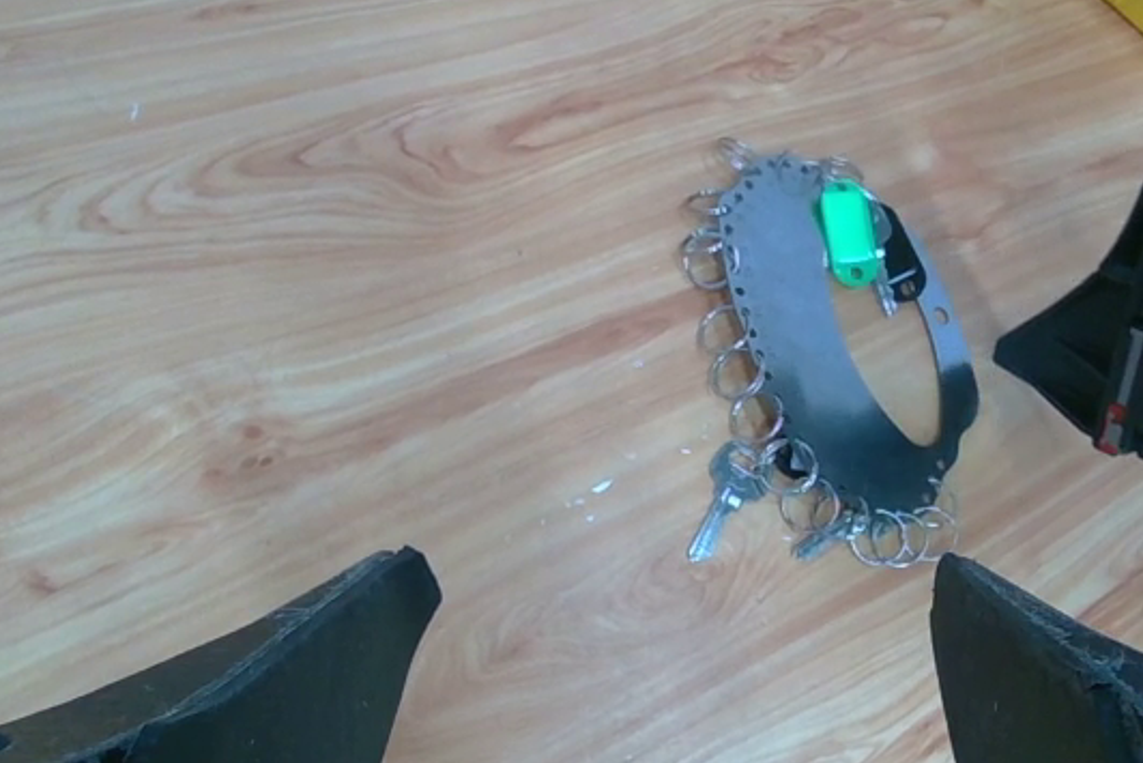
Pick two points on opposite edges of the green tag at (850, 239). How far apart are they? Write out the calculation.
Physical size ≈ 4.9 cm
Opposite edges: (837, 180), (862, 287)
Apparent size = √((862 − 837)² + (287 − 180)²) = 110 px
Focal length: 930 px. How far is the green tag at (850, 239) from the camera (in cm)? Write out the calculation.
Depth = focal length × physical size / apparent size = 930 × 4.9 / 110 = 41.4 cm
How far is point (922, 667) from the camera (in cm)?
38.1
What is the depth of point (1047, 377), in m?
0.39
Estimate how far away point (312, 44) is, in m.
0.36
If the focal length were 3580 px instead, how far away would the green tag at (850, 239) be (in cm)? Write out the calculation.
Depth = focal length × physical size / apparent size = 3580 × 4.9 / 110 = 159.5 cm
